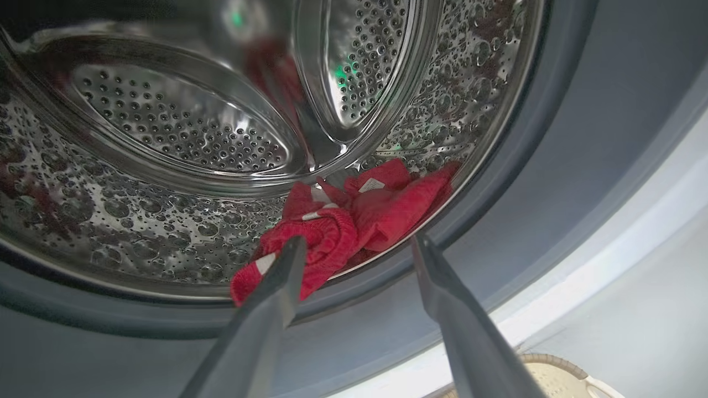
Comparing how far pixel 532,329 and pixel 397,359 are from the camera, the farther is pixel 532,329.
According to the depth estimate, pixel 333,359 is 18.2 centimeters from the camera.
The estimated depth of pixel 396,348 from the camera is 17.5 centimeters.
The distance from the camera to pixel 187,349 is 17.5 centimeters.
